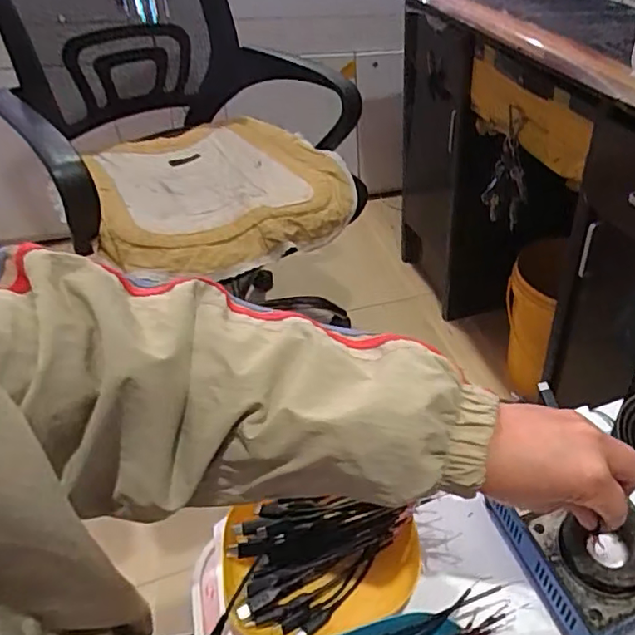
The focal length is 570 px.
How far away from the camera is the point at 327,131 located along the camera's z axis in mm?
1266

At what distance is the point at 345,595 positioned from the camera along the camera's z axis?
17.24 inches

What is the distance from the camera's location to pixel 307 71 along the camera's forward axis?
1.18m

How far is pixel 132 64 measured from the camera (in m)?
1.16

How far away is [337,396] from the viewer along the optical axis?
1.091 feet

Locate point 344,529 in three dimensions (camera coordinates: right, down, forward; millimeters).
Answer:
(25, 165, 458)

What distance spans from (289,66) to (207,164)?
26.7 cm

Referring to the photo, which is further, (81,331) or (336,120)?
(336,120)

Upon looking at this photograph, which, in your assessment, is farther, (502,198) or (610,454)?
(502,198)

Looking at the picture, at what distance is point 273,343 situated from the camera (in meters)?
0.36

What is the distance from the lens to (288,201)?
1.06 metres

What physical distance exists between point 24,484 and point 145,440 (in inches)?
2.62

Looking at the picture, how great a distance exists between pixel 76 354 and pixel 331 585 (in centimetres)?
25.3

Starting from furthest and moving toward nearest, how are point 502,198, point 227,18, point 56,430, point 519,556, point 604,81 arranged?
point 227,18, point 502,198, point 604,81, point 519,556, point 56,430

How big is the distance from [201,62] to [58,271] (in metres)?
1.13

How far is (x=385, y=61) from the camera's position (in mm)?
1710

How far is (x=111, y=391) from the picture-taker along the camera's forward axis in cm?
32.6

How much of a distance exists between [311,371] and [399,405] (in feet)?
0.18

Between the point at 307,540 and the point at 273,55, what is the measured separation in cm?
103.6

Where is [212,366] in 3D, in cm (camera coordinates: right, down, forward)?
(-5.5, 2.8, 34.7)

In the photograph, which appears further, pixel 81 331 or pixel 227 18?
pixel 227 18

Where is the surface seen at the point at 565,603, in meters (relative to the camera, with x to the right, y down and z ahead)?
(0.178, 0.205, 0.386)

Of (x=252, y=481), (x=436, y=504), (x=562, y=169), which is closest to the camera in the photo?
(x=252, y=481)
